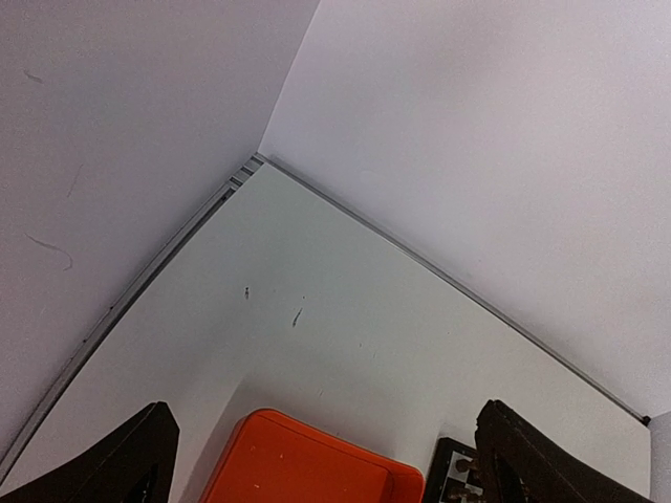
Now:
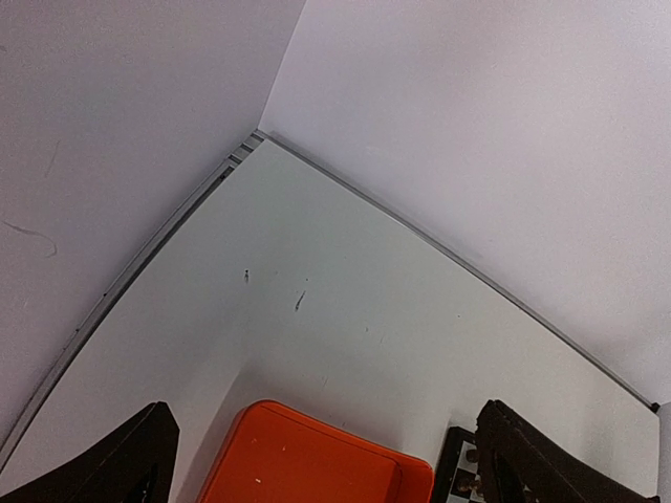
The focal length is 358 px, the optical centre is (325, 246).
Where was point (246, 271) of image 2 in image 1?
[247, 289]
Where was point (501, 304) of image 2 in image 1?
[491, 321]
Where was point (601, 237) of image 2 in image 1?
[586, 255]
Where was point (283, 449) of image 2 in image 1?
[281, 456]
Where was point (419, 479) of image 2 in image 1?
[411, 487]
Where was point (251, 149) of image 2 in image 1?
[251, 172]
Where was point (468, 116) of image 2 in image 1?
[457, 142]
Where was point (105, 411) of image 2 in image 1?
[111, 418]
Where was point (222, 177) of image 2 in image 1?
[224, 199]
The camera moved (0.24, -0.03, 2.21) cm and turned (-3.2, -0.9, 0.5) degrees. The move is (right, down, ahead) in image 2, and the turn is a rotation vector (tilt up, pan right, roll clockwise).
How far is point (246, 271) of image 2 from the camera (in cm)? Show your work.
In image 1: (247, 289)
Lens distortion: small
Corrected for the turn = (247, 289) rotated by (3.2, 0.9, -0.5) degrees = (254, 269)
Parallax in x = 254 - 246 = 8 px, too small to triangulate
Estimated depth ≈ 37.2 cm
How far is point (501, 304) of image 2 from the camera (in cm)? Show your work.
In image 1: (491, 321)
Lens distortion: too large to triangulate
Estimated depth ≈ 49.9 cm
